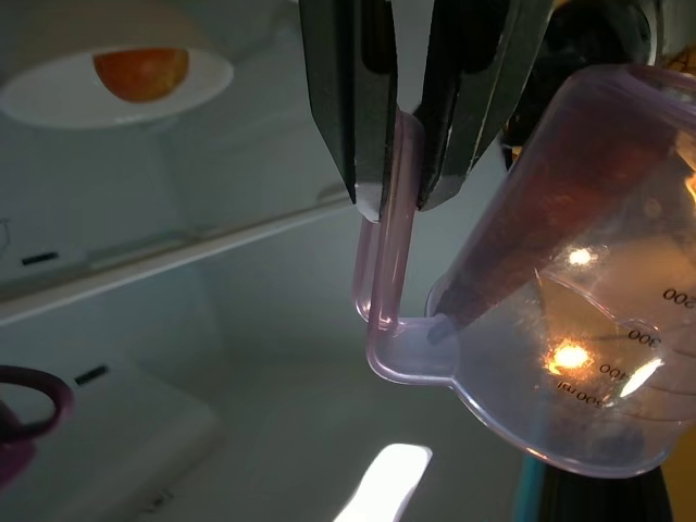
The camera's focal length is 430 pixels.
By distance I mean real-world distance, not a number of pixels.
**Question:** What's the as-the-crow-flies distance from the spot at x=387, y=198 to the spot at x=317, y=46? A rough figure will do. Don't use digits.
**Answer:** Thirty-three millimetres

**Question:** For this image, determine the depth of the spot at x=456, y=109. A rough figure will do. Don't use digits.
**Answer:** Seventy-one millimetres

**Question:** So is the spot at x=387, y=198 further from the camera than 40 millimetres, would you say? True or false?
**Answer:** True

